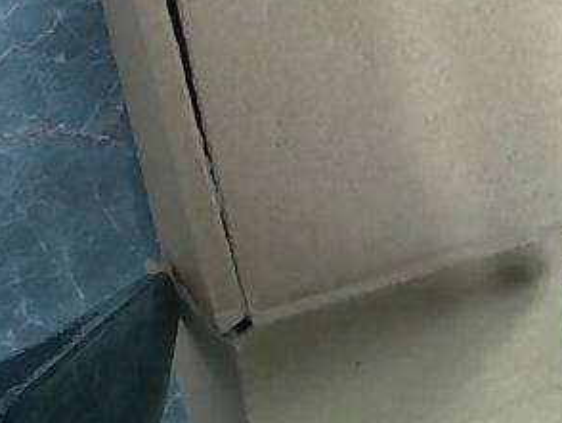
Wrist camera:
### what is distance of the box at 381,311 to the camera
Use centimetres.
approx. 13.7 cm

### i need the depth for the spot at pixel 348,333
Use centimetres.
approx. 13.6 cm

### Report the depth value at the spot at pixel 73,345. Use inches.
approx. 4.4 in

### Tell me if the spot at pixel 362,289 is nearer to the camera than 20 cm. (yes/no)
yes

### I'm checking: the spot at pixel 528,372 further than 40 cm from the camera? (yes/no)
no

